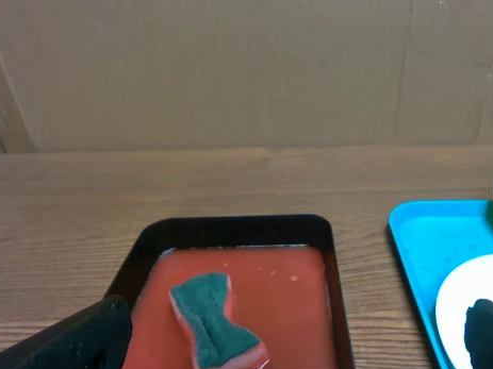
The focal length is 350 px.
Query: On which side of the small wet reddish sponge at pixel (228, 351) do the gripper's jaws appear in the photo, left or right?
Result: Right
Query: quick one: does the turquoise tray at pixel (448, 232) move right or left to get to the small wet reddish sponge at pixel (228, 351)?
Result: Left
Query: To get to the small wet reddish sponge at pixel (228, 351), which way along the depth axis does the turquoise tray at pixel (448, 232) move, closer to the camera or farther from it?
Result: Closer
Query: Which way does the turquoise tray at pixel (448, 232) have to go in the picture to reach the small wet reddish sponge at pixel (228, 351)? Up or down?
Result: Down
